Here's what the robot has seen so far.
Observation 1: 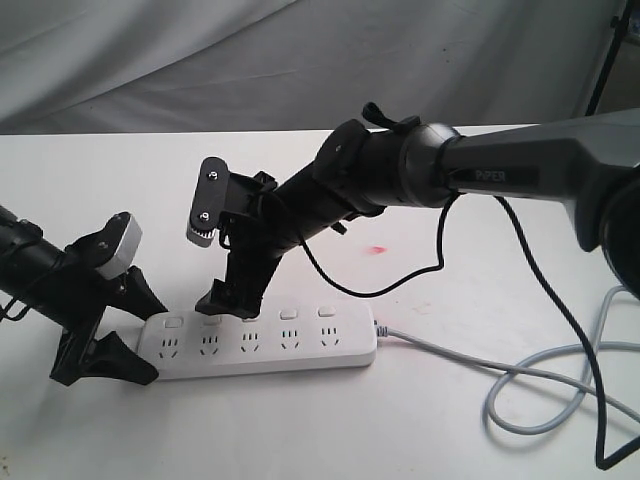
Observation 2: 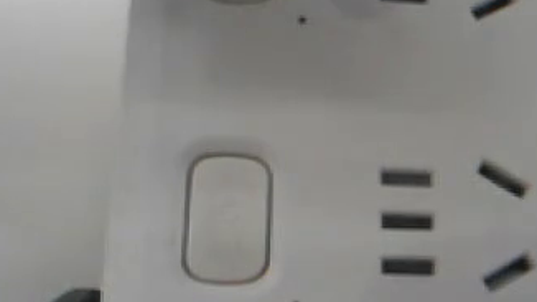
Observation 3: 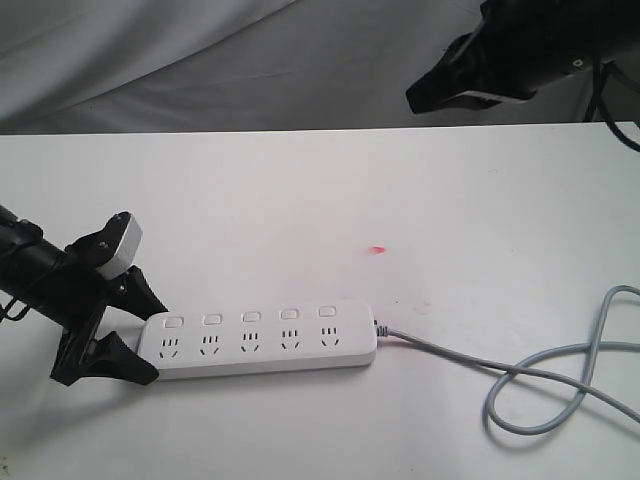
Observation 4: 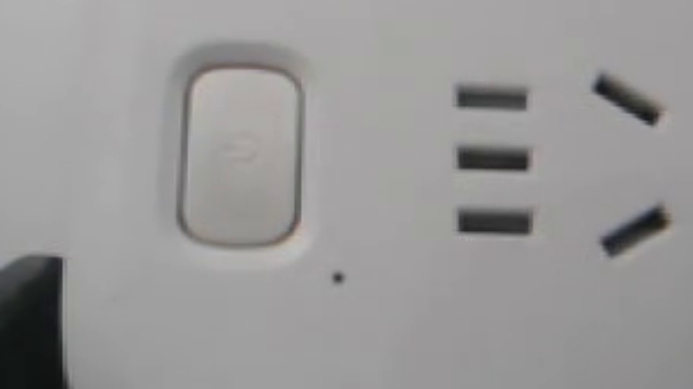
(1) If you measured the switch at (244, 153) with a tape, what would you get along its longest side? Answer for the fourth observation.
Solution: Around 1.7 cm long.
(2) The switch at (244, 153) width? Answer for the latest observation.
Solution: I'd estimate 1.1 cm.
